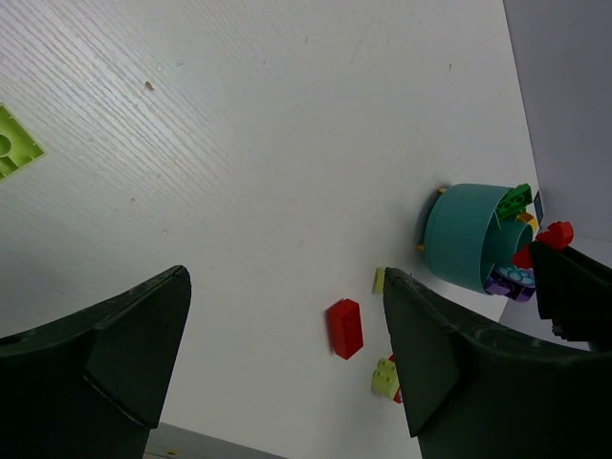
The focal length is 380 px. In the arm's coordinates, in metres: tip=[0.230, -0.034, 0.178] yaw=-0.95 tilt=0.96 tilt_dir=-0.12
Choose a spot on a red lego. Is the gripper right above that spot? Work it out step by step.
Red lego: at (342, 315)
Spot straight below the gripper: (131, 216)
Gap right in the image ≈ 0.209 m
Gap up in the image ≈ -0.136 m
Image right, in the arm's axes = (cos(yaw), sin(yaw)) = (cos(-0.95), sin(-0.95)) = (0.582, -0.813)
Image up, in the arm's axes = (-sin(yaw), cos(yaw)) = (0.813, 0.582)
Move = gap right · image right + gap up · image up = 0.209 · (0.582, -0.813) + (-0.136) · (0.813, 0.582) = (0.011, -0.249) m
Target = tip + move = (0.230, -0.034) + (0.011, -0.249) = (0.241, -0.283) m
Length of the move = √(0.011² + (-0.249)²) = 0.249 m
Lined up (within 0.02 m)? 0.249 ≥ 0.02, so no
